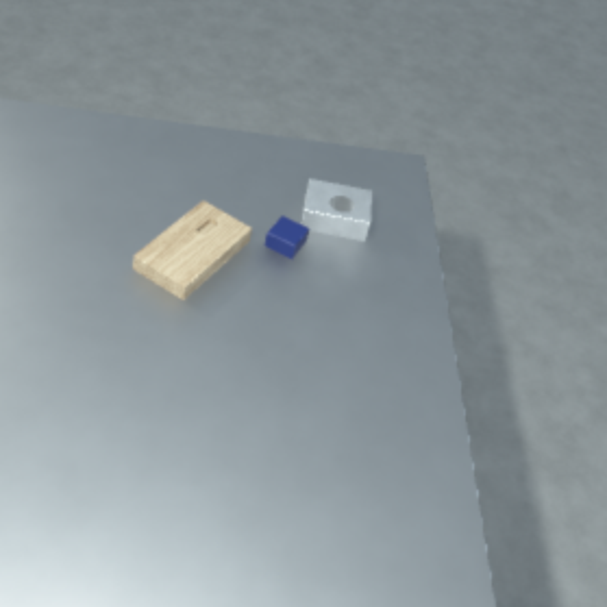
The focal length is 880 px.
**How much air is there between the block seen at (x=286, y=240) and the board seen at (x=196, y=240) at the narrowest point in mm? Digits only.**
16

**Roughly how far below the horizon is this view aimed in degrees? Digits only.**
46

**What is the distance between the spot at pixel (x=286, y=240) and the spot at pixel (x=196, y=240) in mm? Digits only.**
91

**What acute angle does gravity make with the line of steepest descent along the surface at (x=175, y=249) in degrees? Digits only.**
90

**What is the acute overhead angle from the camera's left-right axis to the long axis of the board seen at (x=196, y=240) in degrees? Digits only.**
57

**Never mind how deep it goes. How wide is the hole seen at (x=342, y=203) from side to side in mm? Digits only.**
27

